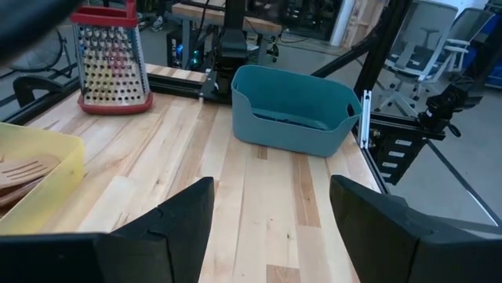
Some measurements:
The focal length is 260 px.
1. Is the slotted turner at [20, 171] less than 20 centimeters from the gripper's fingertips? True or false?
false
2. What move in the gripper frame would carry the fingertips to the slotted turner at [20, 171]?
left 35.2 centimeters; down 10.9 centimeters; forward 23.5 centimeters
